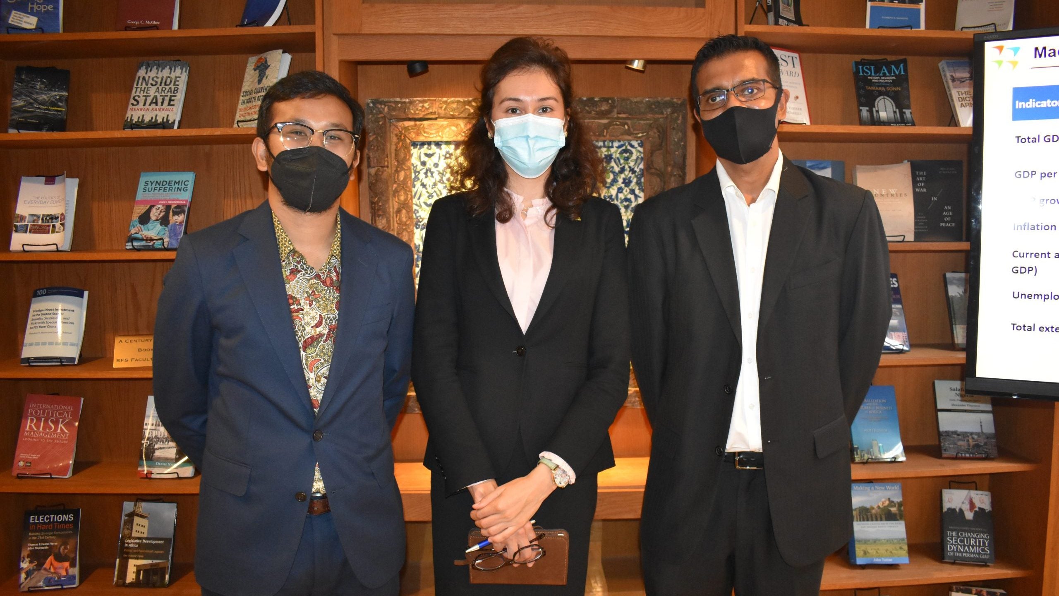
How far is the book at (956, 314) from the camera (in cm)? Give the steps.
Opposite edges: (955, 271), (957, 349)
True size ≈ 34.7 cm
Size in the image = √((957 - 955)² + (349 - 271)²) = 78 px
Focal length ≈ 680 px
Distance from the camera = focal length · true size / size in the image = 680 · 34.7 / 78 = 302.5 cm
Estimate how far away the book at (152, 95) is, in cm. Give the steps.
Opposite edges: (156, 60), (156, 129)
True size ≈ 29.3 cm
Size in the image = 129 - 60 = 69 px
Distance from the camera = focal length · true size / size in the image = 680 · 29.3 / 69 = 288.8 cm
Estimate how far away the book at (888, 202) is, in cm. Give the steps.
Opposite edges: (888, 164), (889, 241)
True size ≈ 34.7 cm
Size in the image = √((889 - 888)² + (241 - 164)²) = 77 px
Distance from the camera = focal length · true size / size in the image = 680 · 34.7 / 77 = 306.4 cm
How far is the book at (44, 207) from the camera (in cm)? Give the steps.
Opposite edges: (42, 176), (42, 251)
True size ≈ 32.3 cm
Size in the image = 251 - 176 = 75 px
Distance from the camera = focal length · true size / size in the image = 680 · 32.3 / 75 = 292.9 cm
